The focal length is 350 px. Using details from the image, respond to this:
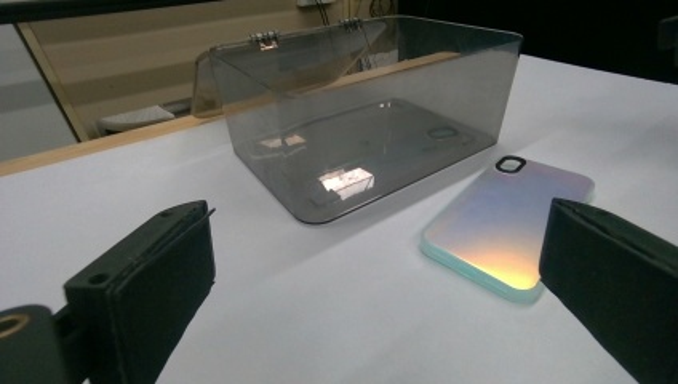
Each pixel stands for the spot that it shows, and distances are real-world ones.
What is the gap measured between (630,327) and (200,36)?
4.874 ft

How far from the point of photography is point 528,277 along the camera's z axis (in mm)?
198

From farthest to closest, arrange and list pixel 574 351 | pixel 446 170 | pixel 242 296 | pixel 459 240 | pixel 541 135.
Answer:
1. pixel 541 135
2. pixel 446 170
3. pixel 459 240
4. pixel 242 296
5. pixel 574 351

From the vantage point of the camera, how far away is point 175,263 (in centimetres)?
7.3

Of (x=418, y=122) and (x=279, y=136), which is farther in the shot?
(x=418, y=122)

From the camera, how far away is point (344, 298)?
198 millimetres

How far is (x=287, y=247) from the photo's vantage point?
235 millimetres

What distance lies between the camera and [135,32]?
3.848ft

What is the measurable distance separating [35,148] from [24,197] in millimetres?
1147

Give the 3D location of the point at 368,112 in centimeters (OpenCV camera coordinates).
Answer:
(1.8, -5.1, 22.3)

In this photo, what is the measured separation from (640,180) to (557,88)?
0.726 ft

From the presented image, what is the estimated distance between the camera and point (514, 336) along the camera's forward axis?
175mm

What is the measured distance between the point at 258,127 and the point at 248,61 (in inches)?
4.54

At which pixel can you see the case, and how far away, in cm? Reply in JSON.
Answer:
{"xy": [507, 220], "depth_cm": 24.4}

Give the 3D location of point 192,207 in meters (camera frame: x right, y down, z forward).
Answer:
(-0.036, 0.004, 0.085)

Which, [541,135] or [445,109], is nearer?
[445,109]

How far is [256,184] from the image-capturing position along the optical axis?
30.0 centimetres

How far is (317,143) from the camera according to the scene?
0.695 ft
